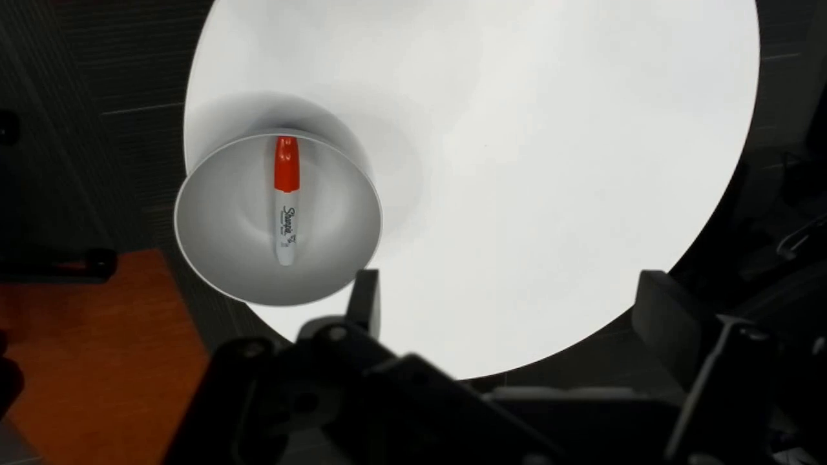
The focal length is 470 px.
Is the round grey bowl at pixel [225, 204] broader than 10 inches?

no

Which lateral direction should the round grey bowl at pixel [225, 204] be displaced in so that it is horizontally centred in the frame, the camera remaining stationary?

right

